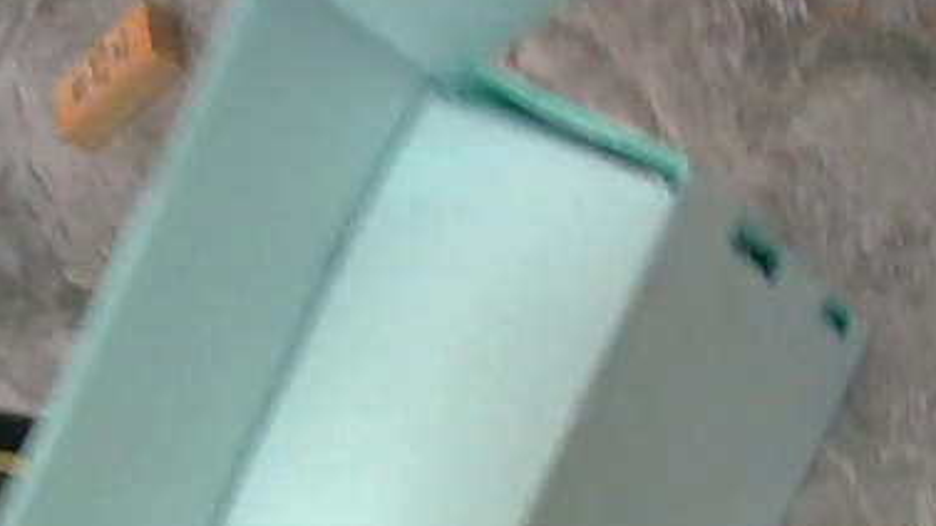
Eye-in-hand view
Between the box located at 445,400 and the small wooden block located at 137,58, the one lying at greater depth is the small wooden block.
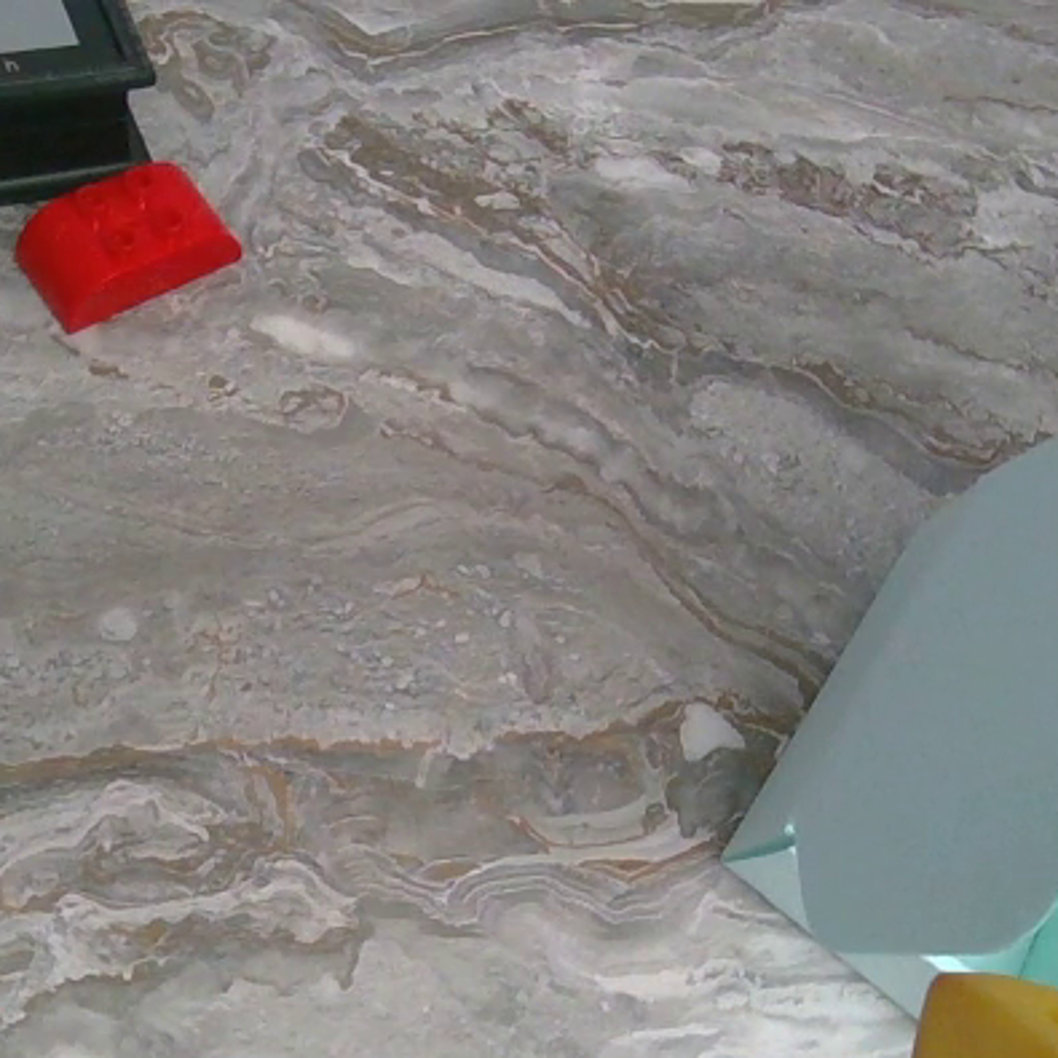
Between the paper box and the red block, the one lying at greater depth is the red block.
